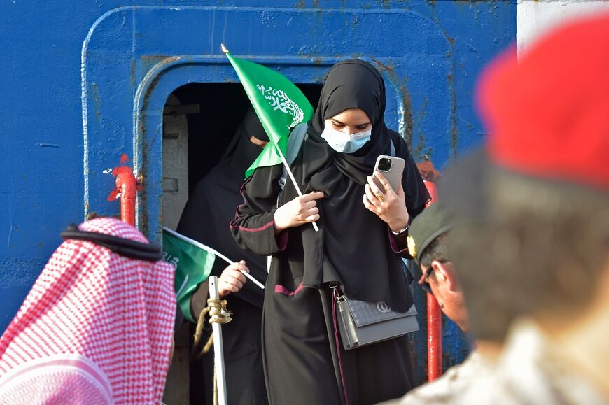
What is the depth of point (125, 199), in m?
8.78
